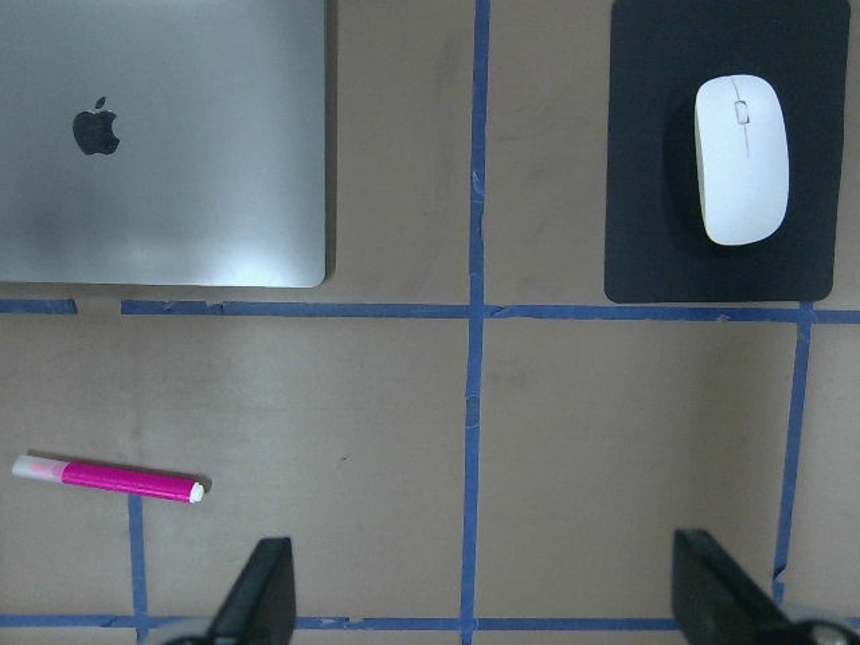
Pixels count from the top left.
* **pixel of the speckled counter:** Speckled counter not found
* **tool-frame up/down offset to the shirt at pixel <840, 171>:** No shirt in this image
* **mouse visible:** Yes
